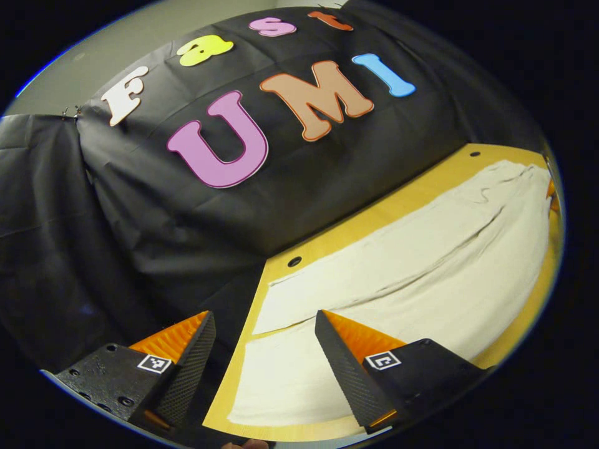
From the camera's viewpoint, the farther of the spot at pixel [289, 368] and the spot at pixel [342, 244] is the spot at pixel [342, 244].
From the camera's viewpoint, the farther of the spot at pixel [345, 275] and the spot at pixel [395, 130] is the spot at pixel [395, 130].
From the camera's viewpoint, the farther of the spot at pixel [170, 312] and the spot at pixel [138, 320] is the spot at pixel [170, 312].
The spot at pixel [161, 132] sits 47.9 cm from the camera.
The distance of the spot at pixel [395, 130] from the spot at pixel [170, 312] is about 117.7 cm.
